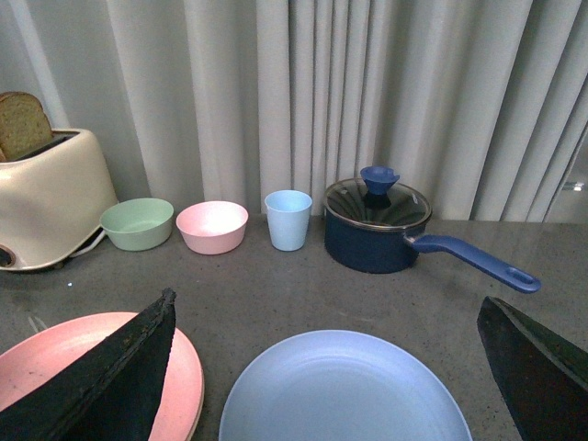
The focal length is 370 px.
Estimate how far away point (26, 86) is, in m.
0.62
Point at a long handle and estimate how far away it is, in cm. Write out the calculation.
Pixel: (511, 276)
Opposite edges: (417, 236), (540, 285)
Apparent span = √((540 − 417)² + (285 − 236)²) = 132 px
Actual span ≈ 16.0 cm
Depth = focal length × actual span ÷ apparent span = 370 × 16.0 ÷ 132 = 44.8 cm
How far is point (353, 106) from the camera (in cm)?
60.3
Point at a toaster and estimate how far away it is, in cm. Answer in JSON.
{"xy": [56, 190], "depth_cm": 53.4}
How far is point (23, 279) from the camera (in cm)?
53.0
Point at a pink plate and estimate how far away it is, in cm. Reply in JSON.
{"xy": [28, 365], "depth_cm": 37.7}
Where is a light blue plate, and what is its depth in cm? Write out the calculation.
Pixel: (323, 385)
Opposite edges: (233, 385), (444, 385)
Apparent span = 444 − 233 = 211 px
Actual span ≈ 20.9 cm
Depth = focal length × actual span ÷ apparent span = 370 × 20.9 ÷ 211 = 36.6 cm
